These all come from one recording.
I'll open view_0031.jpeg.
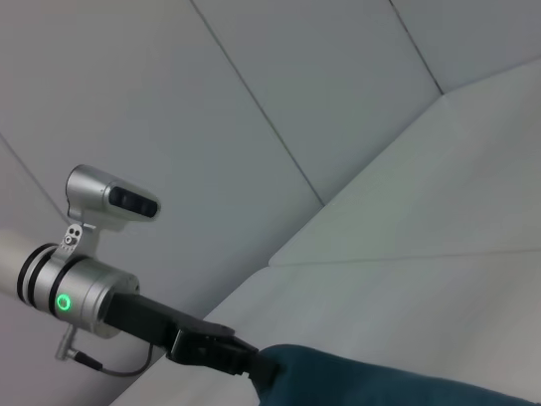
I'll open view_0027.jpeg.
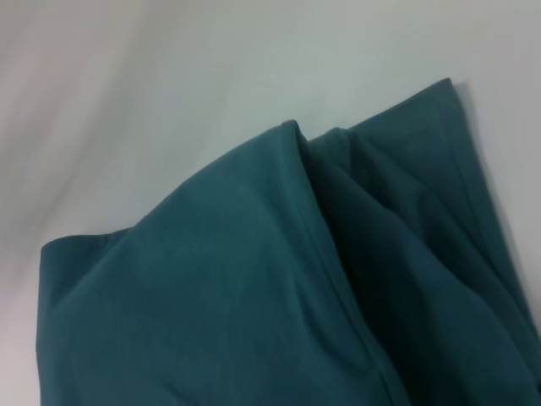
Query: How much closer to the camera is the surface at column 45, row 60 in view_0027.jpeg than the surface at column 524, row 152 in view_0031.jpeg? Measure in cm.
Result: 21.4 centimetres
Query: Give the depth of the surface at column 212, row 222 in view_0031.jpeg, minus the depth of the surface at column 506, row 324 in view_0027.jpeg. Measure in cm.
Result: 84.0 centimetres
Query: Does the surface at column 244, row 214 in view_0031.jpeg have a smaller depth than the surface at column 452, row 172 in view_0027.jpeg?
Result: No
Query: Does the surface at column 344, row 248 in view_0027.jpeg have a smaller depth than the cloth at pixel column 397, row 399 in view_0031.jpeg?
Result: Yes
